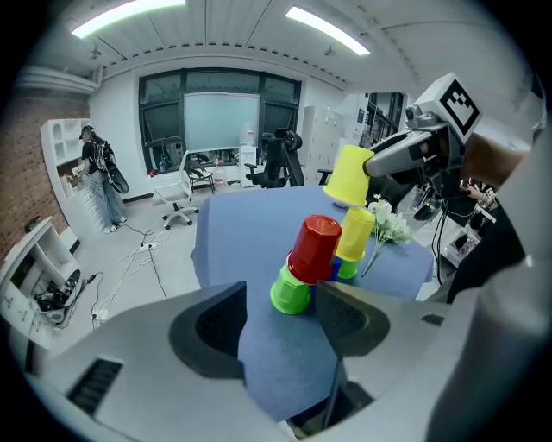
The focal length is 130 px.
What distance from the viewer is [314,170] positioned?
118.33 inches

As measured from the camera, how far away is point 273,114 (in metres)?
2.588

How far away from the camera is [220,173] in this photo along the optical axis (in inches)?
94.00

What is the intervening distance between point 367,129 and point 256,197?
550.0 cm

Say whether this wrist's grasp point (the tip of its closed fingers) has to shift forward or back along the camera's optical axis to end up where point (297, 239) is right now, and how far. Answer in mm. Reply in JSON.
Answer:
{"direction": "forward", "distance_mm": 63}

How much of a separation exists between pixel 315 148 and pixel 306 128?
508mm

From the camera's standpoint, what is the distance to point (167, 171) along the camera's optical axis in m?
2.288

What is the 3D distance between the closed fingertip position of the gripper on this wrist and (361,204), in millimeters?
149

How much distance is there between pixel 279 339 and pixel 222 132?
3309mm

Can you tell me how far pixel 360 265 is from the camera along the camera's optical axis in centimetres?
29.7

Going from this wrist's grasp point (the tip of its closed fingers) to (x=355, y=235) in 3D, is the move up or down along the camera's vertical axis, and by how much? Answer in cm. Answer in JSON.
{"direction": "up", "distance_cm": 2.8}

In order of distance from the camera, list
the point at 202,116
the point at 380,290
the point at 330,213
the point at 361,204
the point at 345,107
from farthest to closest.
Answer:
the point at 345,107
the point at 202,116
the point at 330,213
the point at 380,290
the point at 361,204

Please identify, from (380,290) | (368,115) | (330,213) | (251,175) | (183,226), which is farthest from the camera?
(368,115)

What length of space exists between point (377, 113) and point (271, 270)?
641.3cm

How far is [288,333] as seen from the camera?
170mm

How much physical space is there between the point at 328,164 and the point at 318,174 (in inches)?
15.03

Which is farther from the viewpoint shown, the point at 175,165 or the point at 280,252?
the point at 175,165

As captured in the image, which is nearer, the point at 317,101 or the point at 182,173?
the point at 182,173

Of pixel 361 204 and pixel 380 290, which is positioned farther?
pixel 380 290

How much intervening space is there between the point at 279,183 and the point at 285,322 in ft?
5.696

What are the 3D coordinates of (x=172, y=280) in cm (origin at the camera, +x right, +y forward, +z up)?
(-92.2, 88.3, -53.2)

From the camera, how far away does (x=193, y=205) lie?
1.933 meters

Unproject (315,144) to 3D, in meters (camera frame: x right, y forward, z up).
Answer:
(0.812, 2.652, 1.701)

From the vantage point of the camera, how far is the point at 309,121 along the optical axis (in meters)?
2.455

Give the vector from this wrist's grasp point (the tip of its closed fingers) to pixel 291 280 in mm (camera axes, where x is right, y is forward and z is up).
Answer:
(10, 61, -32)

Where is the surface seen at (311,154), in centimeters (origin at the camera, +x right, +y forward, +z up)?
(74.5, 276.4, 148.9)

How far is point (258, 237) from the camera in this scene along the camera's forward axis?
35.7 cm
